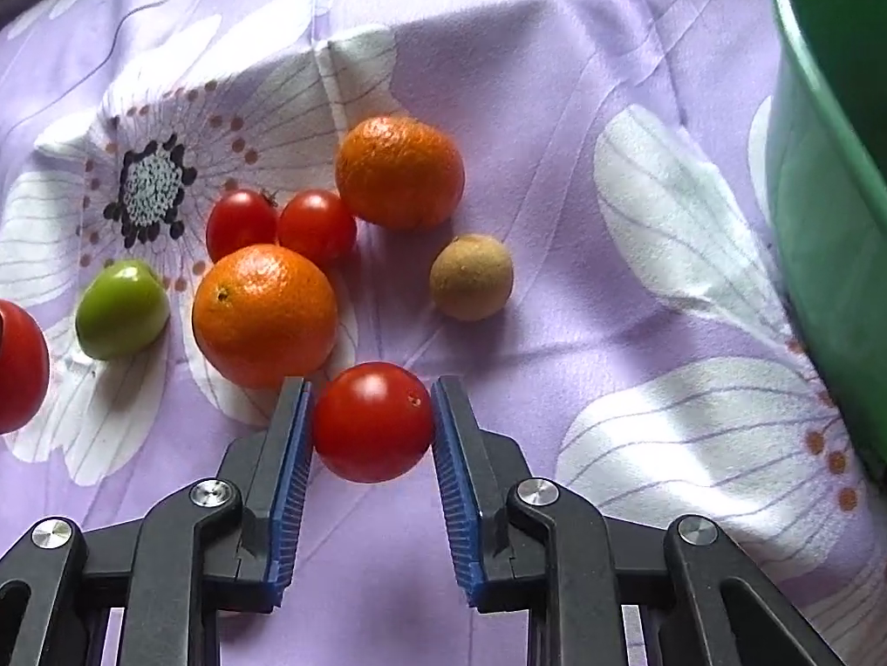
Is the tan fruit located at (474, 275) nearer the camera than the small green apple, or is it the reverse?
The tan fruit.
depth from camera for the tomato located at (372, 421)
Approximately 107 millimeters.
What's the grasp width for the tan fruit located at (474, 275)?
Approximately 24 millimeters.
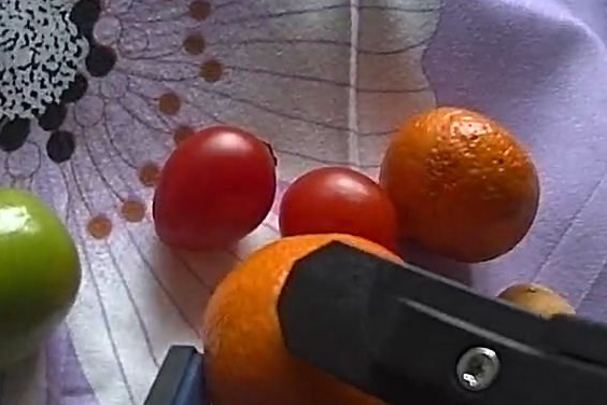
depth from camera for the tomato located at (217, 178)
Approximately 142 millimeters.
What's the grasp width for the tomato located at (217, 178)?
Approximately 27 millimeters.
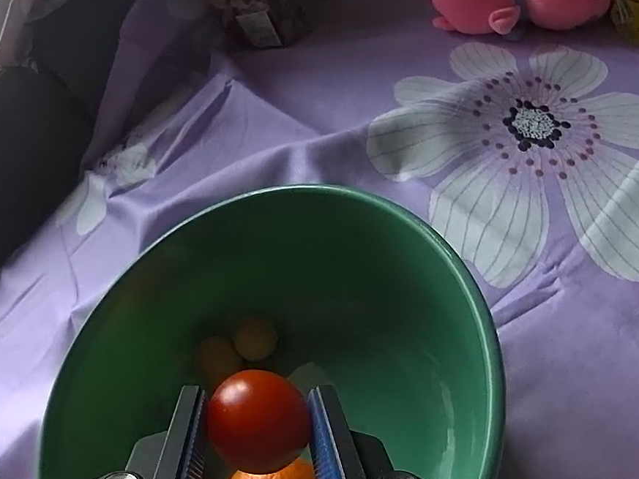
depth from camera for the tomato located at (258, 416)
Approximately 107 millimeters.
